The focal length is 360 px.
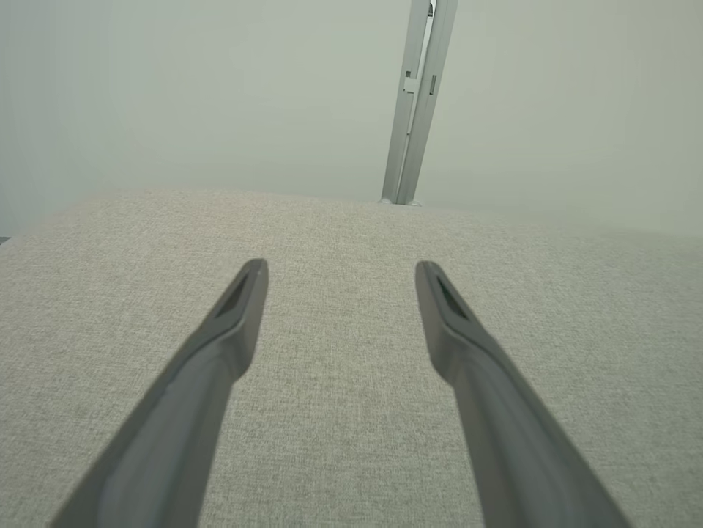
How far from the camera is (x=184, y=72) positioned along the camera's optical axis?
0.652 meters

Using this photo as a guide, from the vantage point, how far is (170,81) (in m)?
0.659

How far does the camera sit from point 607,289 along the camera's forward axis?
34.6 centimetres

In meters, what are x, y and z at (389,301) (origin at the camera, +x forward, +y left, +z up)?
(0.296, -0.031, -0.030)

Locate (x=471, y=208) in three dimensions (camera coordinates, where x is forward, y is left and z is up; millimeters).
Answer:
(833, -277, 129)

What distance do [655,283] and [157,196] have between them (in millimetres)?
571

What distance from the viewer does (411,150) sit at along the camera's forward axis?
2.480 ft

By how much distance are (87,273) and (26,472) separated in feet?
0.566

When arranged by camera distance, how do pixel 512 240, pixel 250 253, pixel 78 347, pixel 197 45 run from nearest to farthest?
pixel 78 347 → pixel 250 253 → pixel 512 240 → pixel 197 45

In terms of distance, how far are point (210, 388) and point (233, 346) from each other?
0.040 feet

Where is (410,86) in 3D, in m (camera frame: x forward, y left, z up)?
(0.685, -0.114, 0.346)

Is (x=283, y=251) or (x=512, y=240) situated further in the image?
(x=512, y=240)

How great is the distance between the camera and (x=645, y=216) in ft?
2.811

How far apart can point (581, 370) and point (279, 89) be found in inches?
26.18

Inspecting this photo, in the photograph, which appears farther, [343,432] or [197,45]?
[197,45]

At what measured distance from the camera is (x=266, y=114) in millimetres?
703

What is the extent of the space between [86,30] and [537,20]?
32.51 inches

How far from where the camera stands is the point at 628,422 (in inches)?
9.07

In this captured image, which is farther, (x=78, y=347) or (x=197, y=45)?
(x=197, y=45)

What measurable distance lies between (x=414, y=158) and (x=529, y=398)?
0.748 metres

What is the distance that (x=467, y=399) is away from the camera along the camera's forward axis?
7.7cm

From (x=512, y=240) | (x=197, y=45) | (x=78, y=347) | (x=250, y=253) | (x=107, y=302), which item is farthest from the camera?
(x=197, y=45)

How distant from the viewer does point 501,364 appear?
0.248 ft
